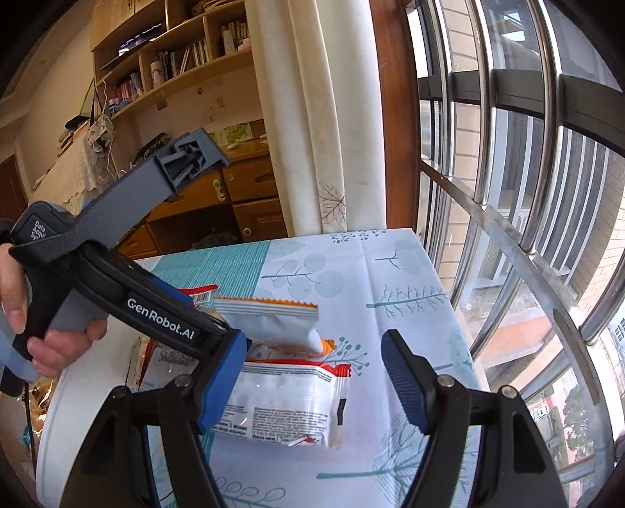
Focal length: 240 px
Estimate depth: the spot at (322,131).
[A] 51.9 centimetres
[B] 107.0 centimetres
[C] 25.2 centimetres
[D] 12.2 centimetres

[C]

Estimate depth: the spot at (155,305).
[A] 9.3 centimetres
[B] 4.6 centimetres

[A]

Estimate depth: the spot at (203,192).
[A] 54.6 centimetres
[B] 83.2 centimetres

[B]

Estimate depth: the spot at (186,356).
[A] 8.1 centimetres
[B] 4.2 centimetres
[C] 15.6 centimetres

[C]

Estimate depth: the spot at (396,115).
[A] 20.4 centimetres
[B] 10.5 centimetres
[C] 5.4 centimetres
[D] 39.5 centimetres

[D]

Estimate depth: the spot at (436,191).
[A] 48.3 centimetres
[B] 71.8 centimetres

[A]

